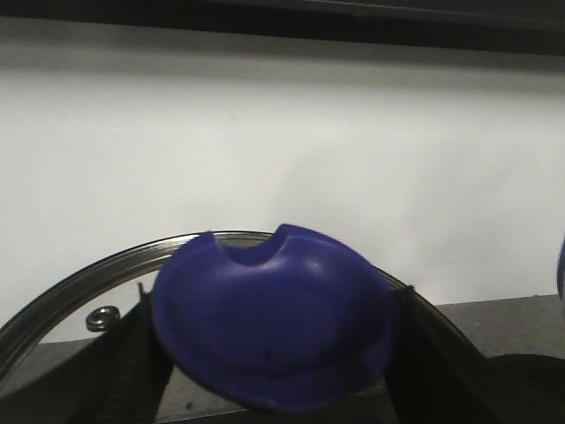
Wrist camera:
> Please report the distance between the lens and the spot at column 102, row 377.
about 7.1 centimeters
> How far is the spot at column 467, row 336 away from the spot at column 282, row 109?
about 33.2 centimeters
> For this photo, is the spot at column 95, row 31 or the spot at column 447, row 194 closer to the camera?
the spot at column 95, row 31
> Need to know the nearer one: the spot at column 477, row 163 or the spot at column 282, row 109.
the spot at column 282, row 109
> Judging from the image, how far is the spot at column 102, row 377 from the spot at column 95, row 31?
about 28.1 centimeters
